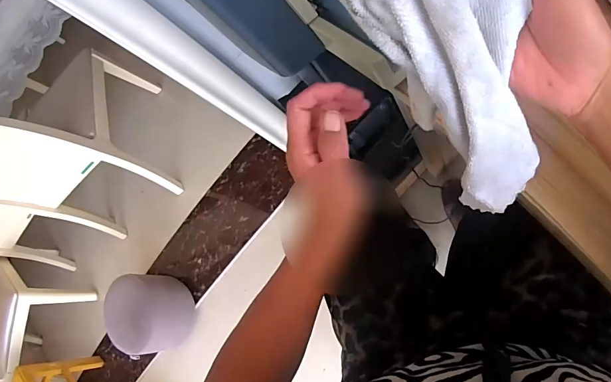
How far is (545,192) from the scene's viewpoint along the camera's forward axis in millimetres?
338

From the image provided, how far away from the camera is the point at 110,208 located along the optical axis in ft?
5.45

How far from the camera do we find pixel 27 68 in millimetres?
1438

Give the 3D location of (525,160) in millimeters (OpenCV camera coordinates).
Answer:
(149, -24, 251)

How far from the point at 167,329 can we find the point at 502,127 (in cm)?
124.6

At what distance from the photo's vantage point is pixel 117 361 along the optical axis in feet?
4.97

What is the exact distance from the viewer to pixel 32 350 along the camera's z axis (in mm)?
1721

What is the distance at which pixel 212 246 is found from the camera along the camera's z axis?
4.603ft

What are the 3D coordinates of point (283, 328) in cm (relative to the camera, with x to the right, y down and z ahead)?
(-2.3, 13.0, 37.6)

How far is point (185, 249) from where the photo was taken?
1.44m

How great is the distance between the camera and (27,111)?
4.757 feet

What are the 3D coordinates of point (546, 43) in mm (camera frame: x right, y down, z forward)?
(132, -88, 192)

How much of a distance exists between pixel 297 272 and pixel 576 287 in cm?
38.5

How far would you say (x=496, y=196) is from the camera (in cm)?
27.4
